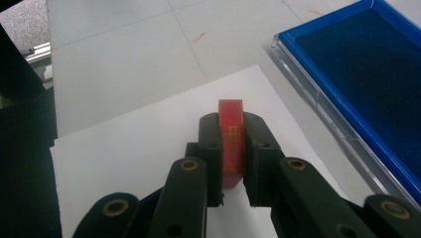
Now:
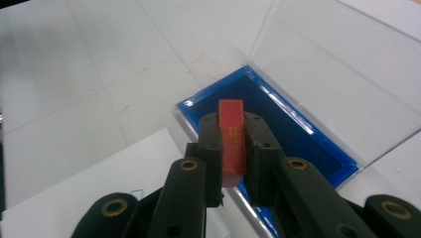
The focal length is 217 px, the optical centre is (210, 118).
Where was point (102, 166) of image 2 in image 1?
[175, 100]
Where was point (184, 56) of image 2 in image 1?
out of view
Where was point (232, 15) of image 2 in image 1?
out of view
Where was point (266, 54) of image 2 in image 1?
out of view
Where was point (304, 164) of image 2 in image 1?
on the gripper
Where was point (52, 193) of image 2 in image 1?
[112, 124]
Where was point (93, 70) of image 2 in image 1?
out of view
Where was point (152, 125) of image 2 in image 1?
[237, 59]
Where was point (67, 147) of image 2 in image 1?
[128, 72]
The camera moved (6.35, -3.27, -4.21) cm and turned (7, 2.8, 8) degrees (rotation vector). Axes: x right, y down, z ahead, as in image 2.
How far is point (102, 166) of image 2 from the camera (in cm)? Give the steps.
Same point in image 1: (175, 100)
Lens distortion: small
With the camera's turn undone = (175, 100) rotated by (-7, -2.8, -8) degrees = (164, 132)
Parallax in x = 164 - 102 = 62 px
Pixels from centre = 164 - 210 = -46 px
Depth = (focal length × move right - pixels from centre × move ahead) / parallax = (217 × 6.35 - (-46) × (-4.21)) / 62 = (1377.95 - 193.66) / 62 = 1184.29 / 62 = 19.1 cm
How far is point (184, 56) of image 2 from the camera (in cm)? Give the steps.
Same point in image 1: out of view, so can't triangulate
Estimated depth ≈ 25.6 cm
